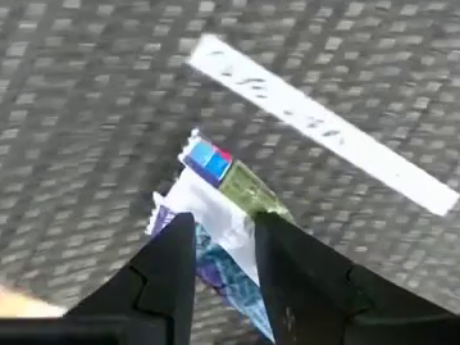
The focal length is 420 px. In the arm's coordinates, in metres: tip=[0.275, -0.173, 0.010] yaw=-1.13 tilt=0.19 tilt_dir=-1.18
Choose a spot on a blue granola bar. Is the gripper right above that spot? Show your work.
Blue granola bar: at (212, 253)
Spot straight below the gripper: (219, 218)
Gap right in the picture ≈ -0.002 m
Gap up in the picture ≈ -0.010 m
Picture right, in the arm's axes = (cos(yaw), sin(yaw)) = (cos(-1.13), sin(-1.13)) = (0.427, -0.904)
Picture up, in the arm's axes = (-sin(yaw), cos(yaw)) = (0.904, 0.427)
Move = gap right × picture right + gap up × picture up = -0.002 × (0.427, -0.904) + (-0.010) × (0.904, 0.427) = (-0.010, -0.002) m
Goal = tip + move = (0.275, -0.173) + (-0.010, -0.002) = (0.265, -0.175) m
Length of the move = √((-0.010)² + (-0.002)²) = 0.010 m
Lined up (within 0.02 m)? 0.010 < 0.02, so yes
